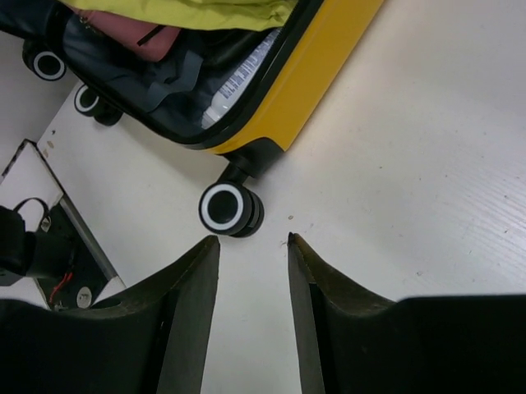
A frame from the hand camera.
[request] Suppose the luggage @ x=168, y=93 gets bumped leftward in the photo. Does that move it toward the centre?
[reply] no
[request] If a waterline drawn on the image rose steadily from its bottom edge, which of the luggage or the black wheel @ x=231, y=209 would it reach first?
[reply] the black wheel
